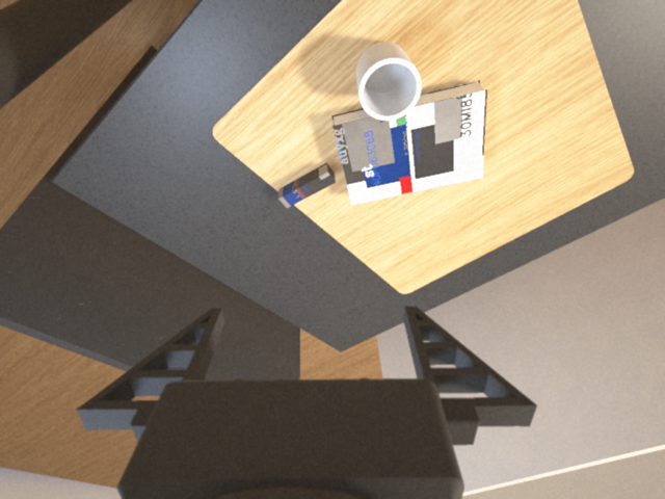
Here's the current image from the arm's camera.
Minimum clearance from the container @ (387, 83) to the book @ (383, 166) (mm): 8
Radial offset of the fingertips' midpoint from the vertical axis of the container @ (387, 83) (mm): 84
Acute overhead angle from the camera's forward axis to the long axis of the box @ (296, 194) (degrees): 62
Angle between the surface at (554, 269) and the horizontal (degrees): 90
